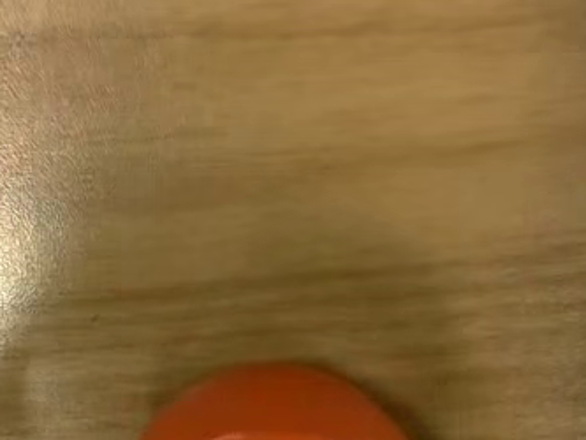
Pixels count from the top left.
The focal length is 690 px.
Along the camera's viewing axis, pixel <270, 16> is 3.7 inches out.
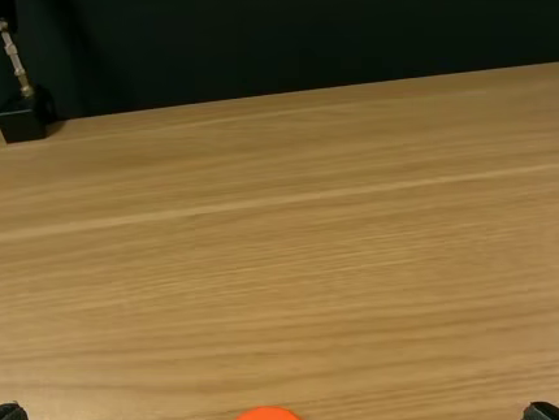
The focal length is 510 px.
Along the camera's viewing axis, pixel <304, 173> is 17.7 inches out.
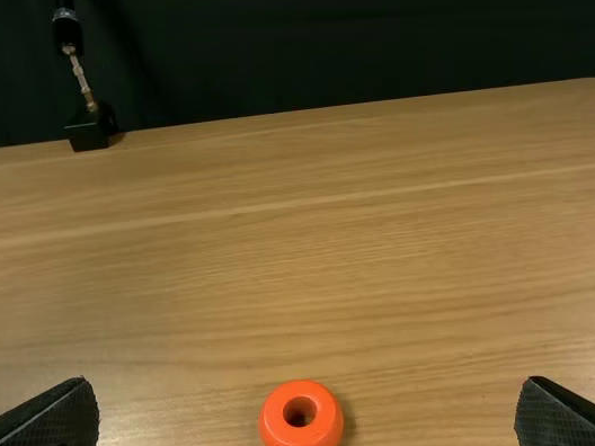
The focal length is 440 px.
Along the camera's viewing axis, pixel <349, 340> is 11.0 inches out.
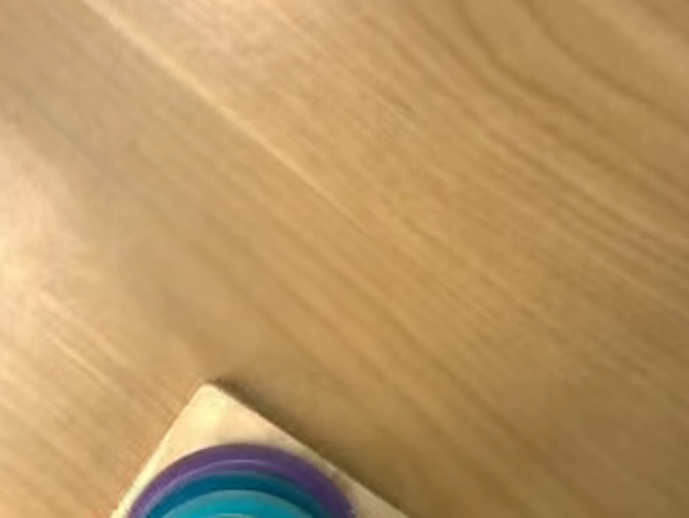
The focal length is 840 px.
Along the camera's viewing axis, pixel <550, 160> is 11.7 inches out.
